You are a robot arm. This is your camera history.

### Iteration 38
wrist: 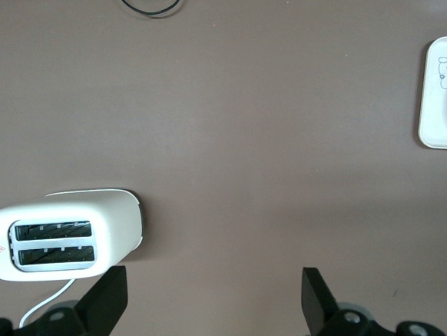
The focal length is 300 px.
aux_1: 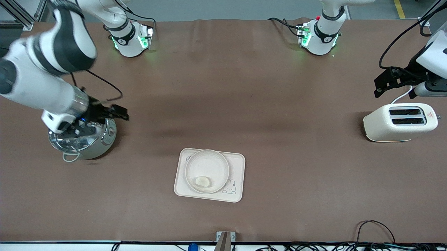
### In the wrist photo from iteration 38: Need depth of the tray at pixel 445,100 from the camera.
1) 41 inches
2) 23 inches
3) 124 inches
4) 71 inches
2

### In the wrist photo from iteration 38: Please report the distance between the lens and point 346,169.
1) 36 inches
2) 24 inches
2


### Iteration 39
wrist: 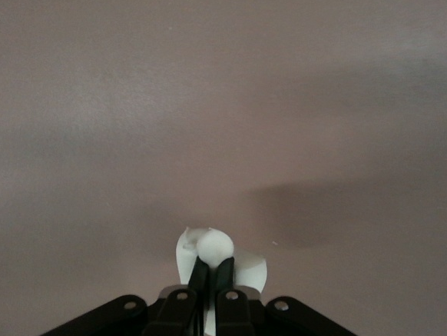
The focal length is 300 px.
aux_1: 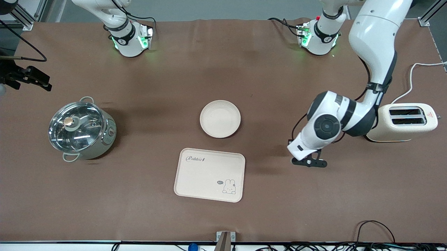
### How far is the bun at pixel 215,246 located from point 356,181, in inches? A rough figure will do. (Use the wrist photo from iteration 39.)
5 inches

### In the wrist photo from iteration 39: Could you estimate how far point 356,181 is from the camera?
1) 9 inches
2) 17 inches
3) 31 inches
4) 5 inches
1

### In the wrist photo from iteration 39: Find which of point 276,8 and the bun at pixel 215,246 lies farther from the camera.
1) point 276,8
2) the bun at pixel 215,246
1

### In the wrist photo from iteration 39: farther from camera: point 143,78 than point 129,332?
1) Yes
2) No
1

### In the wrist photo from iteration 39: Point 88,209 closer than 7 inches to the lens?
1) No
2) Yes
1

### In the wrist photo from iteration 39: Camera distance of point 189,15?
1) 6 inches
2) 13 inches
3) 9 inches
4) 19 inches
3

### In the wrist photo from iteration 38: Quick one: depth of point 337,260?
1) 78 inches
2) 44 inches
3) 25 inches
3

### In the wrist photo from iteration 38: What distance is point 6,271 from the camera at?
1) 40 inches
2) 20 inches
2

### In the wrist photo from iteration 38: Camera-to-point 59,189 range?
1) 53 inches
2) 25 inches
2

